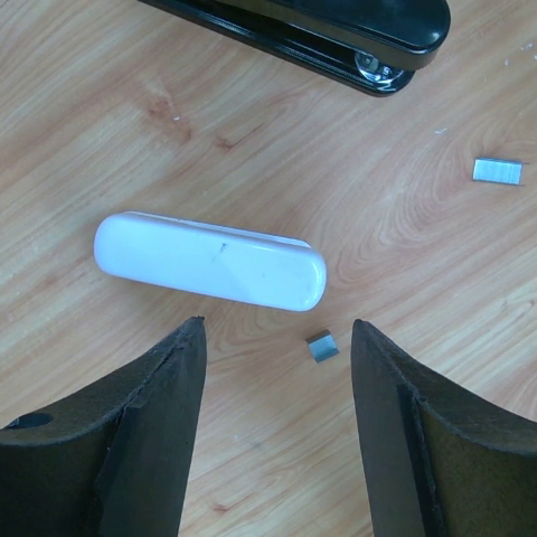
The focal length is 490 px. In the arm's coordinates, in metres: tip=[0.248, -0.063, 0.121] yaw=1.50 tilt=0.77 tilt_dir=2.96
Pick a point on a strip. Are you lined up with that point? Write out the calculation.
Strip: pixel (497, 170)
Going straight down, the gripper lands at: (262, 293)
Gap right in the picture ~ 0.135 m
Gap up in the picture ~ 0.061 m
Picture right, in the arm's axes = (cos(yaw), sin(yaw)) = (cos(1.50), sin(1.50)) = (0.071, 0.997)
Picture up, in the arm's axes = (-sin(yaw), cos(yaw)) = (-0.997, 0.071)
Move = gap right * picture right + gap up * picture up = 0.135 * (0.071, 0.997) + 0.061 * (-0.997, 0.071) = (-0.051, 0.139) m
Goal = tip + move = (0.248, -0.063) + (-0.051, 0.139) = (0.197, 0.076) m
Distance to move = sqrt((-0.051)**2 + 0.139**2) = 0.148 m
Lined up (within 0.02 m)? 0.148 >= 0.02, so no
